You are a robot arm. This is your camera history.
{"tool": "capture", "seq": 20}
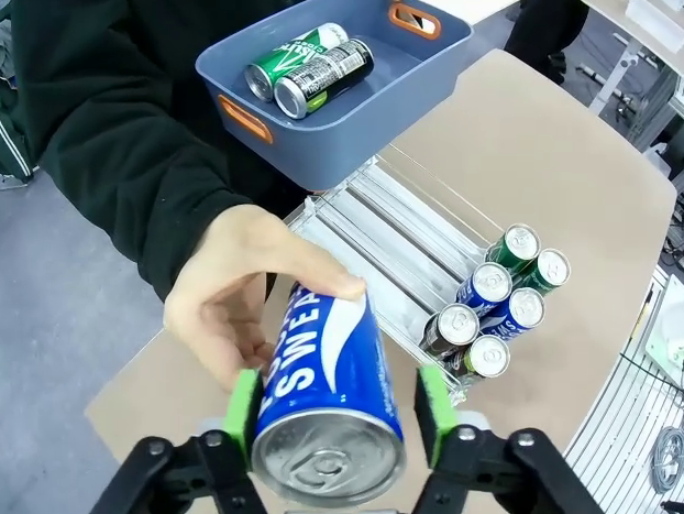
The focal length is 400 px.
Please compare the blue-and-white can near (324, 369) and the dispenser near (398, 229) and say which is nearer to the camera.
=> the blue-and-white can
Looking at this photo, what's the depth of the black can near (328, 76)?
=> approximately 39.9 centimeters
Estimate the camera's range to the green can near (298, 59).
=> approximately 40.9 centimeters
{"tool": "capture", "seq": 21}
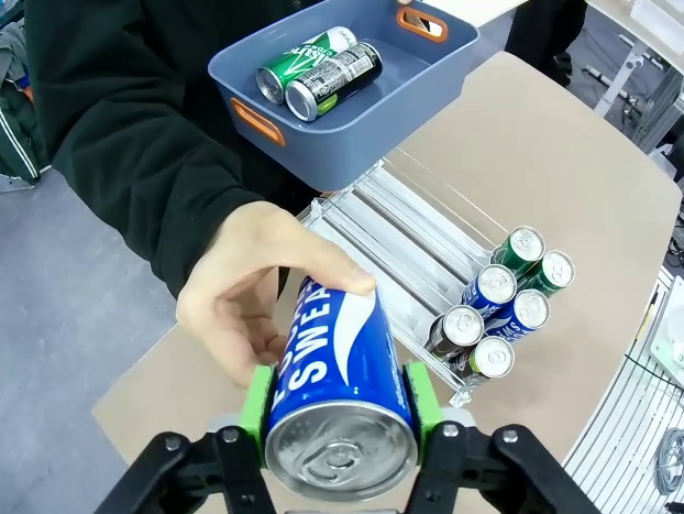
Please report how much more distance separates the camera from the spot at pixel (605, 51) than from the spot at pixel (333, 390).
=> approximately 225.7 centimeters
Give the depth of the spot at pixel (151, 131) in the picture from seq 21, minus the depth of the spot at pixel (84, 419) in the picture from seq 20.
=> -96.2 centimeters
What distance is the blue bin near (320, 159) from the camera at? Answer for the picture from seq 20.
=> approximately 34.2 centimeters
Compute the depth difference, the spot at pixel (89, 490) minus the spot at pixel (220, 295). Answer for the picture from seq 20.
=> approximately 92.6 centimeters
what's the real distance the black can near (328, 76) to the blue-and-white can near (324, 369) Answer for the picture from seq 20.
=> approximately 35.7 centimeters
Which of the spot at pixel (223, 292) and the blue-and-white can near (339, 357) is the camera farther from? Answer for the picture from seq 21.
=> the spot at pixel (223, 292)
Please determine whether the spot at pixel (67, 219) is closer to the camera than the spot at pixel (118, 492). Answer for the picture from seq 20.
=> no
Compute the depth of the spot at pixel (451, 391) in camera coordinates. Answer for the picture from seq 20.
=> approximately 52.7 centimeters
